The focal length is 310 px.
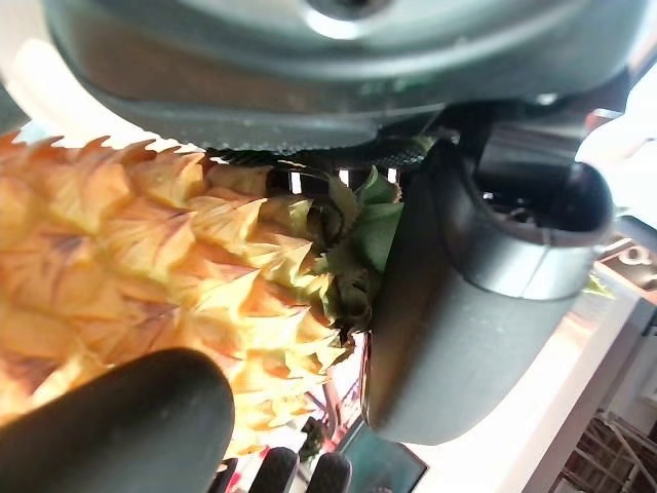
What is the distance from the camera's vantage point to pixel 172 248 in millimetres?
78

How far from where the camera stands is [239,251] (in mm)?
81

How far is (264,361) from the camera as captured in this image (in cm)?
8.4

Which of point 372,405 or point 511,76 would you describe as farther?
point 372,405

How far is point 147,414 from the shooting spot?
0.160 ft

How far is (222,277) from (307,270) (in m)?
0.022

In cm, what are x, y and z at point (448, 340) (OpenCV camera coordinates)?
(2.3, 1.7, 6.7)

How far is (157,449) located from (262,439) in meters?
0.052

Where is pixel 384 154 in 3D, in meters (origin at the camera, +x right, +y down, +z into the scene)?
(0.010, -0.025, 0.075)

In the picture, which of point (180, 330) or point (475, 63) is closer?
point (475, 63)

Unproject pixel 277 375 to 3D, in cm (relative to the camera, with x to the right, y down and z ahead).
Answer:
(-1.8, 3.1, 8.4)

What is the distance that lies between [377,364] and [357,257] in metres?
0.029

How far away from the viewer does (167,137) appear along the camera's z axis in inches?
2.51

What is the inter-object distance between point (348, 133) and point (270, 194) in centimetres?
3.4

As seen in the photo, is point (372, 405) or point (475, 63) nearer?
point (475, 63)

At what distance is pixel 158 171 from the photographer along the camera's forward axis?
0.264 feet

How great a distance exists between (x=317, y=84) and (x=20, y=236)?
0.075 meters

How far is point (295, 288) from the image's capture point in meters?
0.084

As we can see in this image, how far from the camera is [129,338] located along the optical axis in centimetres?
7.4

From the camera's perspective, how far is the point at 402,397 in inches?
3.15

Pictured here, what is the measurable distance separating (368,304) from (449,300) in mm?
29
